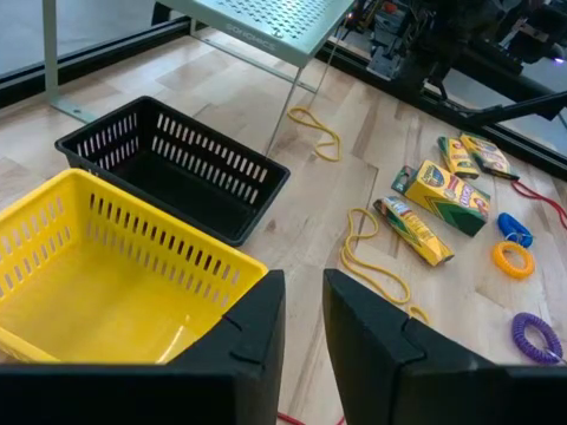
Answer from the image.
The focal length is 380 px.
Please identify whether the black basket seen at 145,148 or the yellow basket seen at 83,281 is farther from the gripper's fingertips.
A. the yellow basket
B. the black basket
B.
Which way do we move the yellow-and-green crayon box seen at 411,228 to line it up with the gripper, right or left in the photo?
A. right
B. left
B.
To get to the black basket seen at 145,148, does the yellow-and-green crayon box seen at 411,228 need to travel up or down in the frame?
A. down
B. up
B.
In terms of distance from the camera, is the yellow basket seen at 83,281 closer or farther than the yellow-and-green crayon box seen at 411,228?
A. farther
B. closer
B.
